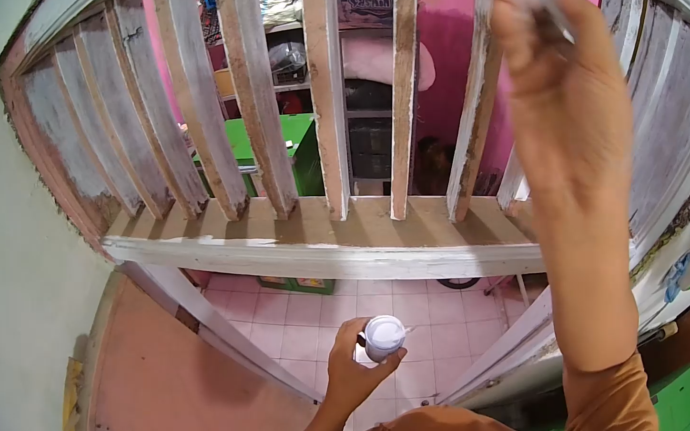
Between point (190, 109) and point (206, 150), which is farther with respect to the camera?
point (206, 150)

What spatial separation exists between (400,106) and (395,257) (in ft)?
0.499

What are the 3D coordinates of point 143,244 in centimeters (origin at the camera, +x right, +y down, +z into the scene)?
(-29.0, 4.0, 34.4)

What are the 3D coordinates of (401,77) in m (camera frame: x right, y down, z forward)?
(0.042, -0.108, 0.206)

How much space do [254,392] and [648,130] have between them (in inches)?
45.78

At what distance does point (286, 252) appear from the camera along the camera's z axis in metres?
0.317

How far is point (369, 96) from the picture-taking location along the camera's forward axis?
1.332m

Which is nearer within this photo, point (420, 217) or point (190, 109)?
point (190, 109)

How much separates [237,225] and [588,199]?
347mm

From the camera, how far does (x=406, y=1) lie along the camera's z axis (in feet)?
0.531

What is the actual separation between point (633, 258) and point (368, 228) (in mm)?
391

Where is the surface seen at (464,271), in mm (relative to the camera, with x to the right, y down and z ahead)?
(130, 62, 300)

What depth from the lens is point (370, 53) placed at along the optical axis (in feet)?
4.089

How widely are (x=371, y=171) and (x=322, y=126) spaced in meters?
1.517

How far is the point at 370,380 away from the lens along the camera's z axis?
1.171ft

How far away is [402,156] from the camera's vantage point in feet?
0.854

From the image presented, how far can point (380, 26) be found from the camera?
1166 millimetres

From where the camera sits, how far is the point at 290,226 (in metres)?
0.335

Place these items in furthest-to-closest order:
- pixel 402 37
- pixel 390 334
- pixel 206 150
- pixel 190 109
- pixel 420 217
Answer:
pixel 390 334, pixel 420 217, pixel 206 150, pixel 190 109, pixel 402 37

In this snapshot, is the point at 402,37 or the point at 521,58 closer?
the point at 521,58

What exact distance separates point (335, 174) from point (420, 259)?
0.403 feet

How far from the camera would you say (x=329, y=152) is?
10.37 inches

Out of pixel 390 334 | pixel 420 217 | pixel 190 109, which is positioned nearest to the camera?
pixel 190 109
